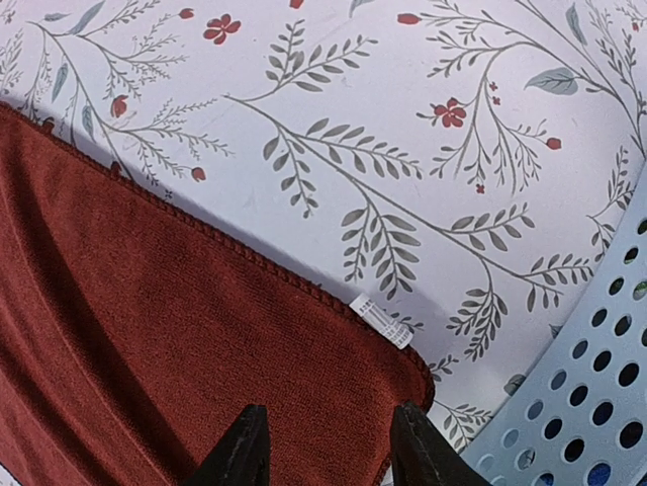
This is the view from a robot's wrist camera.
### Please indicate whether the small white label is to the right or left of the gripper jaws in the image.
right

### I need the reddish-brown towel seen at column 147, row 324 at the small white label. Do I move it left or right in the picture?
right

